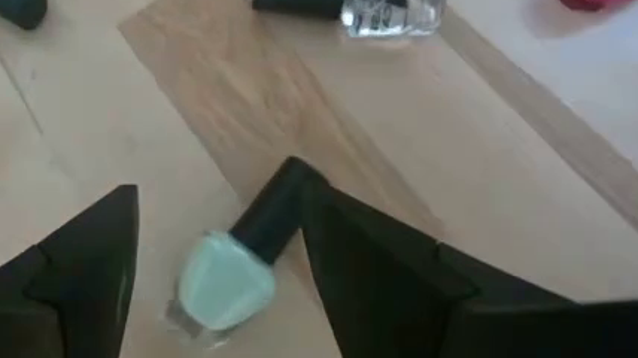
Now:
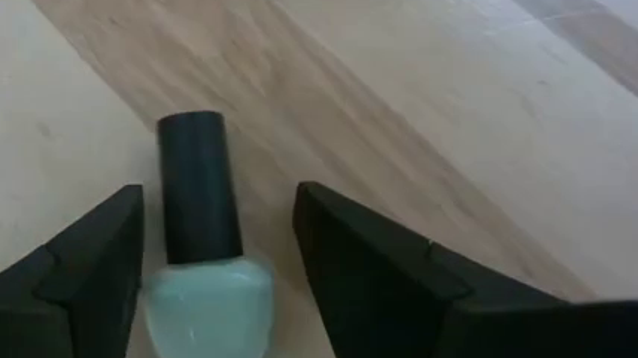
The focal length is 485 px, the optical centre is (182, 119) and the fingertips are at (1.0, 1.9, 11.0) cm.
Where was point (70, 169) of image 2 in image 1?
[144, 169]
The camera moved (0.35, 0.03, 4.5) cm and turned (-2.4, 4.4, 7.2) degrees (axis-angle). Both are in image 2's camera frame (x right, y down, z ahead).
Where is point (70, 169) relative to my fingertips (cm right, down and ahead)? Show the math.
Match in image 1: (144, 169)
Lens distortion: small
Corrected for the turn = (144, 169) rotated by (2.4, -4.4, -7.2) degrees = (112, 156)
Shift in x = 112 - 70 = 42 px
Pixels from centre = 112 - 182 = -70 px
Depth = (focal length · move right - pixels from centre · move ahead) / shift = (485 · 0.35 - (-70) · 4.5) / 42 = (169.75 - (-315)) / 42 = 484.75 / 42 = 11.5 cm
Right of the camera = (x - centre x) · depth / focal length = (70 - 182) · 11.5 / 485 = -2.7 cm
Down from the camera = (y - centre y) · depth / focal length = (169 - 119) · 11.5 / 485 = 1.2 cm
From the fingertips = (right, down, depth) - fingertips = (-2.7, 1.2, 11.5) - (1.0, 1.9, 11.0) = (-3.7, -0.7, 0.5) cm
If I closed now, would that point be between the fingertips? maybe
